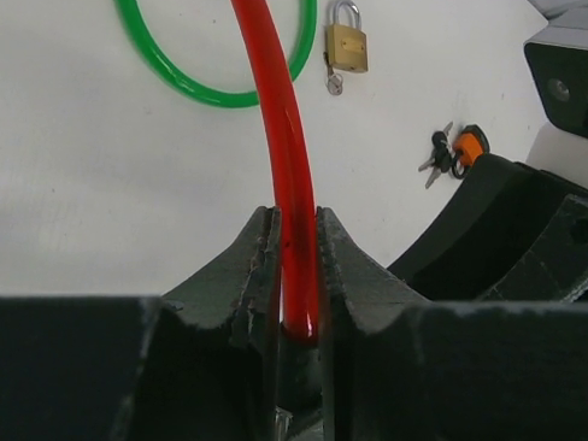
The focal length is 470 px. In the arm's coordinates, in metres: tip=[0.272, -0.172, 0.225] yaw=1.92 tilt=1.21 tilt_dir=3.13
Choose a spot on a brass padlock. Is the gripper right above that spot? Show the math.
Brass padlock: at (345, 43)
Going straight down, the gripper lands at: (299, 217)
Gap right in the image ≈ 0.219 m
Gap up in the image ≈ 0.186 m
Image right, in the arm's axes = (cos(yaw), sin(yaw)) = (cos(1.92), sin(1.92)) = (-0.342, 0.940)
Image up, in the arm's axes = (-sin(yaw), cos(yaw)) = (-0.940, -0.342)
Move = gap right * image right + gap up * image up = 0.219 * (-0.342, 0.940) + 0.186 * (-0.940, -0.342) = (-0.250, 0.142) m
Target = tip + move = (0.272, -0.172) + (-0.250, 0.142) = (0.022, -0.030) m
Distance to move = sqrt((-0.250)^2 + 0.142^2) = 0.288 m
Lined up (within 0.02 m)? 0.288 >= 0.02, so no
